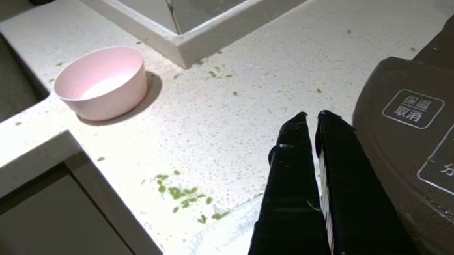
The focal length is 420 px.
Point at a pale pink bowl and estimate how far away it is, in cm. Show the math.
Position in the image: (97, 73)
Endpoints: (60, 98), (144, 71)
Size in pixels = √((144 - 60)² + (98 - 71)²) = 88 px
Physical size ≈ 11.8 cm
Depth = focal length · physical size / size in pixels = 420 · 11.8 / 88 = 56.3 cm
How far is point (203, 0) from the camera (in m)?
0.58
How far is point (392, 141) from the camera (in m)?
0.17
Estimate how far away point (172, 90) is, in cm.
56.2
